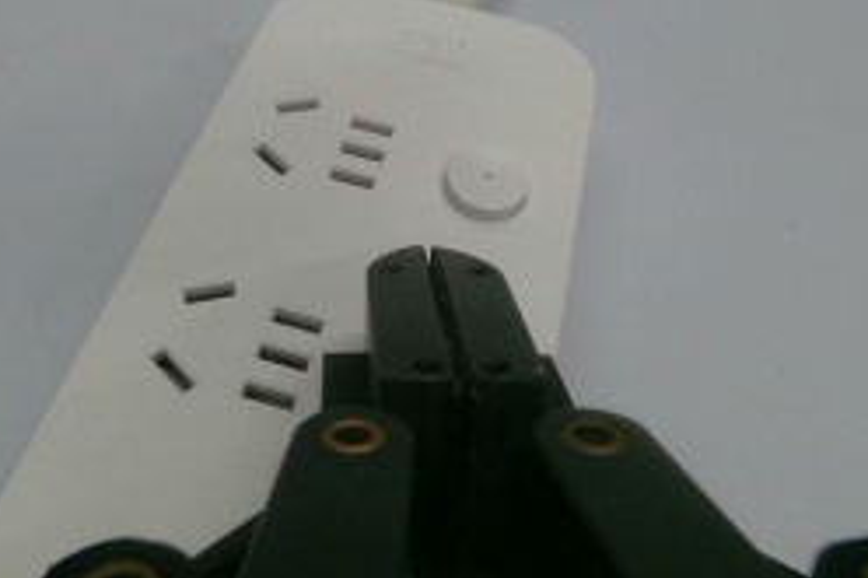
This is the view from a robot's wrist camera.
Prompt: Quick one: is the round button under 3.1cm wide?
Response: Yes.

